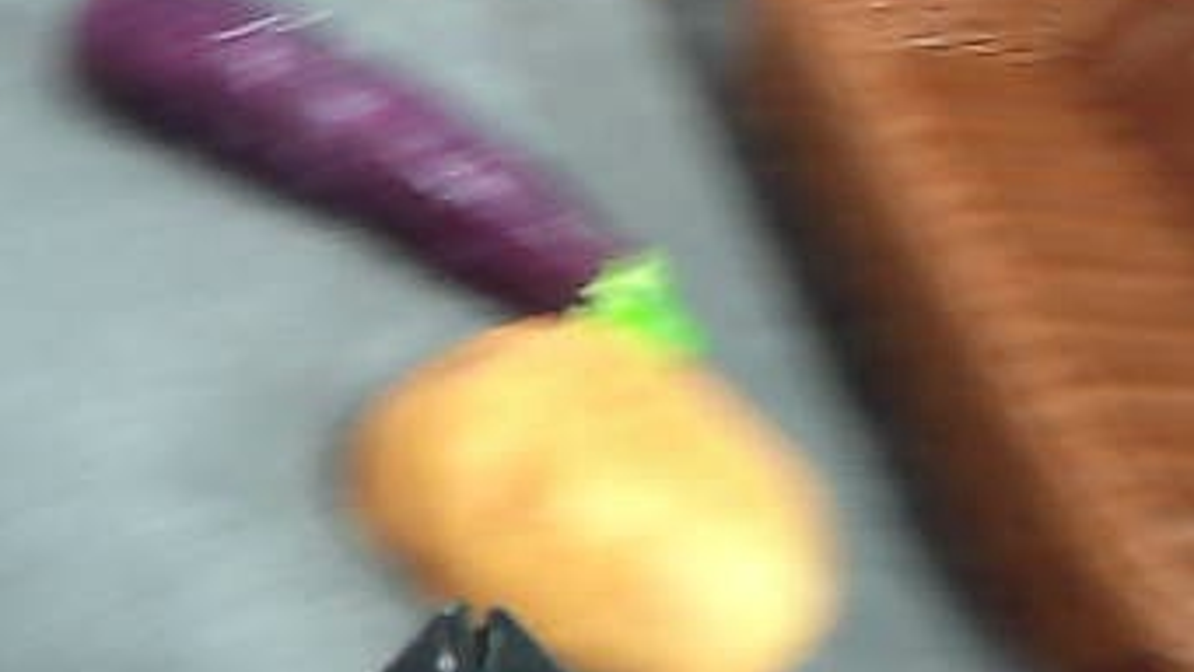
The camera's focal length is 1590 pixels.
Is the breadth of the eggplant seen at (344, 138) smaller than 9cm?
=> Yes.
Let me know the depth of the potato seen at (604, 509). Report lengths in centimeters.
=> Approximately 28.2cm.
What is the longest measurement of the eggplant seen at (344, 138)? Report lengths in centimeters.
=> Approximately 13.8cm.
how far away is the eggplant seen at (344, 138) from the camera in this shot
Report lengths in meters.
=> Approximately 0.370m.
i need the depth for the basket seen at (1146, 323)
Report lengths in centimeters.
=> Approximately 47.3cm.
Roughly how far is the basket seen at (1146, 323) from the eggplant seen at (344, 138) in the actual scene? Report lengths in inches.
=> Approximately 10.0in.
